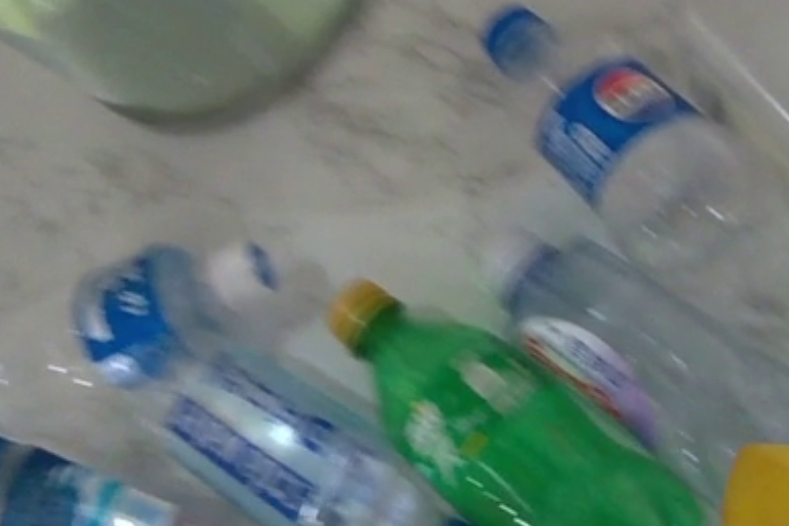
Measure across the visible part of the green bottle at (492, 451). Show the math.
Real size ≈ 5.8 cm
Edge pixels: (449, 501), (554, 382)
Size in the image = √((554 - 449)² + (501 - 382)²) = 159 px
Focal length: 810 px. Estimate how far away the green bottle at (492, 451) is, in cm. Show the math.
Depth = focal length · real size / size in the image = 810 · 5.8 / 159 = 29.5 cm
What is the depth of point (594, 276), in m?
0.30
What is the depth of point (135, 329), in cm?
37.2
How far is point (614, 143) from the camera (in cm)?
30.8
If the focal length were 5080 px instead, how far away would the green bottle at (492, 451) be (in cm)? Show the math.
Depth = focal length · real size / size in the image = 5080 · 5.8 / 159 = 185.3 cm
